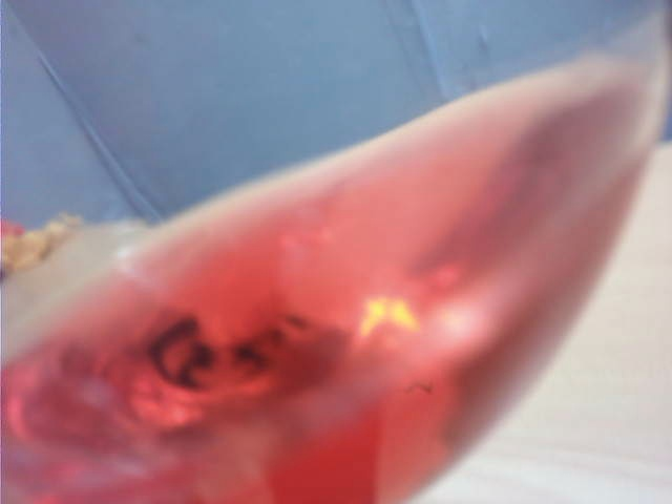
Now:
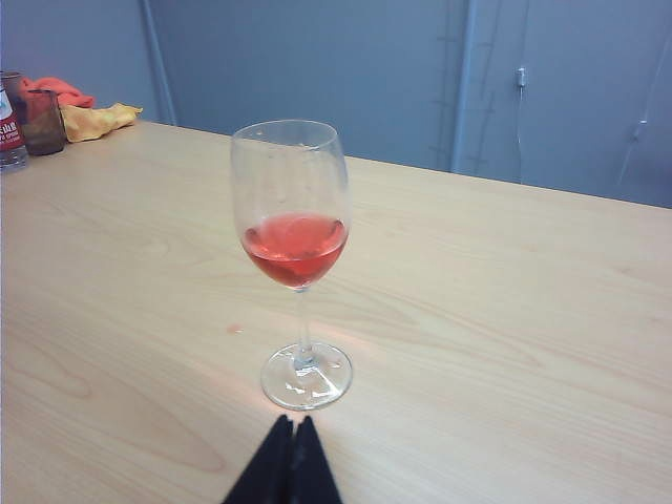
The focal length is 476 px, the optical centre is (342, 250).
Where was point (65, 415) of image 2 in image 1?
out of view
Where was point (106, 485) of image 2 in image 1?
out of view
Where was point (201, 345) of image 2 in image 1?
out of view
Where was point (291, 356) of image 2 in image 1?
out of view
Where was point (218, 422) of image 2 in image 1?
out of view
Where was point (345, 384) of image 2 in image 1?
out of view
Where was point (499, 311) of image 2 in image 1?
out of view
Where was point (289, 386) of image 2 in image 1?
out of view
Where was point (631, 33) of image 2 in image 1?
out of view
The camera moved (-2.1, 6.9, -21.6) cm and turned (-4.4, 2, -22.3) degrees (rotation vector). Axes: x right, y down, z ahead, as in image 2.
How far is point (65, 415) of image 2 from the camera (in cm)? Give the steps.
Same point in image 1: out of view, so can't triangulate
Depth by eye ≈ 36.2 cm
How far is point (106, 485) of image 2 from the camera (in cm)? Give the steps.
Same point in image 1: out of view, so can't triangulate
Depth by eye ≈ 31.1 cm
